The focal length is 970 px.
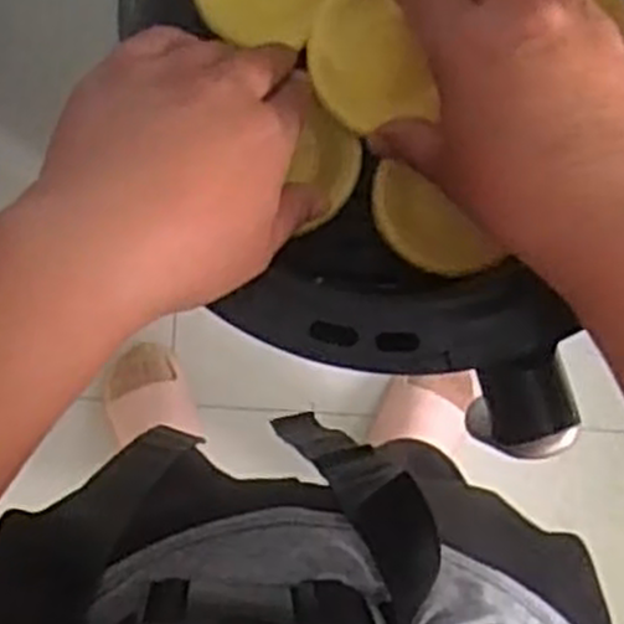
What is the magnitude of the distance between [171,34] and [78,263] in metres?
0.124

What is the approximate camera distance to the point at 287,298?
0.367 metres

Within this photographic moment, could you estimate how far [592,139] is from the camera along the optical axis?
12.42 inches

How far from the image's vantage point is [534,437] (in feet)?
1.197

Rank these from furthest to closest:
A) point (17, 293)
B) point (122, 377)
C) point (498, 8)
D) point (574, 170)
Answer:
point (122, 377)
point (498, 8)
point (574, 170)
point (17, 293)

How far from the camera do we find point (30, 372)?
27.4 cm

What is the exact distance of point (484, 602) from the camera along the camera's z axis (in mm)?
373

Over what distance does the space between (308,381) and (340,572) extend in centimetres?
88.0

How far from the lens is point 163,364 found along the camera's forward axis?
122.0cm

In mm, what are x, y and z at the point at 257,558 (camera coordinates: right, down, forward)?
(-21, 94, 368)

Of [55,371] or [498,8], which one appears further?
[498,8]

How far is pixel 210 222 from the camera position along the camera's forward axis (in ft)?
1.019

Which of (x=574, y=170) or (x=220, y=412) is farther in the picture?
(x=220, y=412)

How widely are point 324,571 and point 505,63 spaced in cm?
19.2

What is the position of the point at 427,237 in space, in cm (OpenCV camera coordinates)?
(4.9, -3.2, 42.4)

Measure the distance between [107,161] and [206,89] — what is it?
0.174 feet

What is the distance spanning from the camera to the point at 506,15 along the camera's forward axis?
1.110 ft

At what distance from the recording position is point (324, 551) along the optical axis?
0.371 metres

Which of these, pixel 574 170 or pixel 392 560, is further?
pixel 392 560

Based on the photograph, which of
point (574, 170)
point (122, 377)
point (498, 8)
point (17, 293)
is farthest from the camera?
point (122, 377)

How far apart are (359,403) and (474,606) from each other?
2.894 ft

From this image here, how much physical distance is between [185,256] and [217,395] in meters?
0.957

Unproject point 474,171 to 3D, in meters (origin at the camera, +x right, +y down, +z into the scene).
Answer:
(0.055, -0.048, 0.337)
